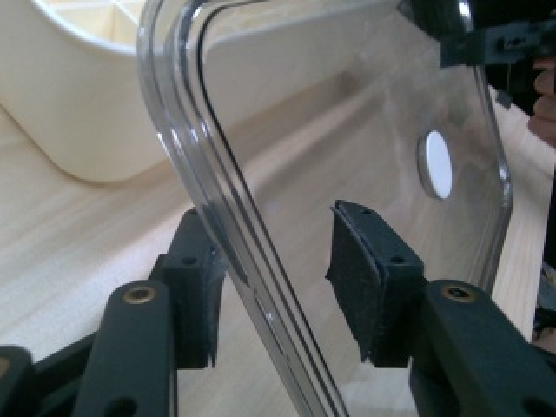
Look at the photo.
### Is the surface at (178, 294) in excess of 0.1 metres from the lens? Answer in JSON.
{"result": false}

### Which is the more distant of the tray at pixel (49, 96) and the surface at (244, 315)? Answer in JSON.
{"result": "surface at (244, 315)"}

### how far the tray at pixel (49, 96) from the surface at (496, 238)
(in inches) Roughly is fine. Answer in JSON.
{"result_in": 12}

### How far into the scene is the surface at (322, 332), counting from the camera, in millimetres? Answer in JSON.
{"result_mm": 179}

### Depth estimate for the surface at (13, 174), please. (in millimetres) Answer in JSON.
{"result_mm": 152}

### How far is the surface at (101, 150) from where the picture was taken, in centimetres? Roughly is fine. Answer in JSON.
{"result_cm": 15}

